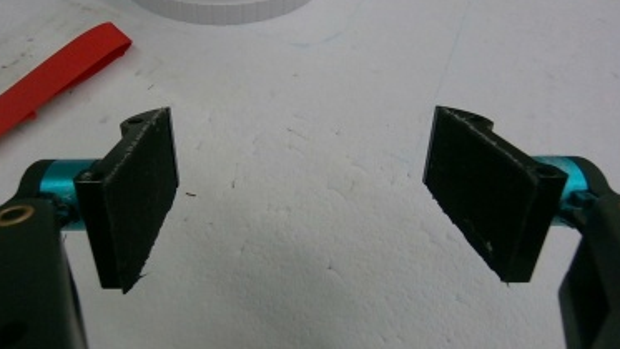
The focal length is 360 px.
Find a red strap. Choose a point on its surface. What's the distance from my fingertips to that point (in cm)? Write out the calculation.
Where the fingertips would meet: pixel (300, 170), depth ≈ 11.2 cm
Red strap: pixel (102, 44), depth ≈ 20.3 cm
Ahead = object depth - fingertip depth = 20.3 - 11.2 = 9.1 cm
Right of the fingertips ≈ -10.5 cm
Down from the fingertips ≈ -6.6 cm
Distance = √(ahead² + right² + down²) = √(9.1² + (-10.5)² + (-6.6)²) = 15.4 cm
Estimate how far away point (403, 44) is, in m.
0.241
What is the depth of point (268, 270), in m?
0.150
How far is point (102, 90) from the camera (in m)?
0.205
